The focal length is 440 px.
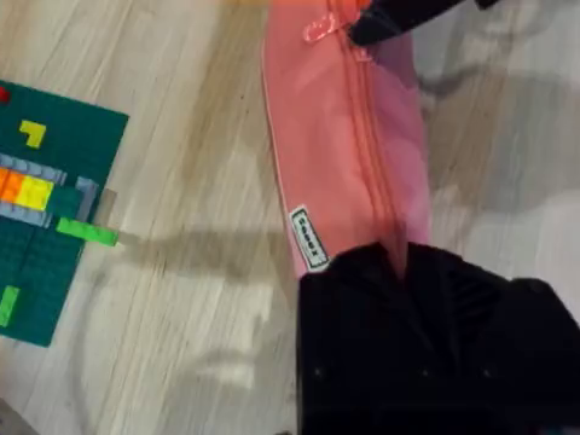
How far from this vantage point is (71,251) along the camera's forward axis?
0.944ft

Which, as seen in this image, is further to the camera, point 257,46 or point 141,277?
point 257,46

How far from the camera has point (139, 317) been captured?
285 mm

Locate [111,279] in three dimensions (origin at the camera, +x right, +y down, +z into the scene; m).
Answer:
(-0.117, 0.041, 0.288)

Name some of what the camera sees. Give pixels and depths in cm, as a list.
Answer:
- bag (347,145): 21.0 cm

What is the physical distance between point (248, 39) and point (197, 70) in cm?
4.3

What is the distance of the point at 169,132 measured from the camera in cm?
30.5

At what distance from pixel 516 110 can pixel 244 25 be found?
8.00 inches

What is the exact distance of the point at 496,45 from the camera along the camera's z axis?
1.053 feet

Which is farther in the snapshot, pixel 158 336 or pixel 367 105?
pixel 158 336

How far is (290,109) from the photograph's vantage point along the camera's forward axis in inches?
9.36

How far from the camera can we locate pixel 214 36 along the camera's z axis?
31.6 cm

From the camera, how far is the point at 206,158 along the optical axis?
303 millimetres

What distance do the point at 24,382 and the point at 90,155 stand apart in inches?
5.97

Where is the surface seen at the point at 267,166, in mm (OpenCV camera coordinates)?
(-15, -35, 303)

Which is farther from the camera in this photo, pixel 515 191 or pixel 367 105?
pixel 515 191

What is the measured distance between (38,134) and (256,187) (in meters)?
0.151

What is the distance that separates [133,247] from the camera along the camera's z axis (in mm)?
292
